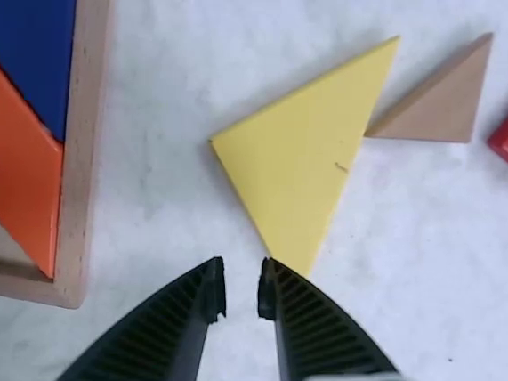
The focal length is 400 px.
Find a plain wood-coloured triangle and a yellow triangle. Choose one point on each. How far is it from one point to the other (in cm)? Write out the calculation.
Plain wood-coloured triangle: at (437, 101), depth ≈ 12.6 cm
Yellow triangle: at (310, 168), depth ≈ 13.5 cm
Gap in the image plane ≈ 4.3 cm
Depth gap = 13.5 - 12.6 = 0.9 cm
Straight-line distance = sqrt(gap in the image plane^2 + depth gap^2) = sqrt(4.3^2 + 0.9^2) = 4.4 cm
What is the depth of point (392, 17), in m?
0.13
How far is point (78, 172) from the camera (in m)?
0.14
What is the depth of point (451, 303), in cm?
15.3
